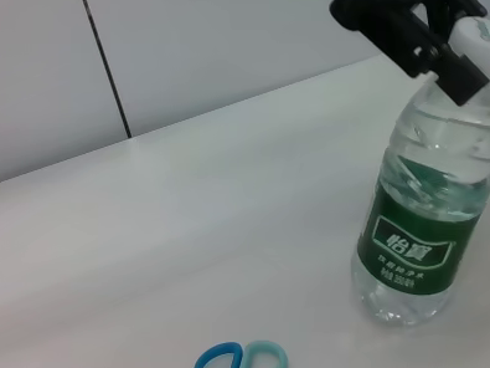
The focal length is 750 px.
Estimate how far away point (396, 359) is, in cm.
41.1
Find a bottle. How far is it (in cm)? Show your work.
Pixel: (442, 158)
Opposite edges: (385, 151), (488, 191)
Size in the image = √((488 - 385)² + (191 - 151)²) = 110 px
Physical size ≈ 6.0 cm
Depth = focal length · physical size / size in the image = 750 · 6.0 / 110 = 40.9 cm
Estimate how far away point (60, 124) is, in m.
0.826
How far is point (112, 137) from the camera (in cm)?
85.2
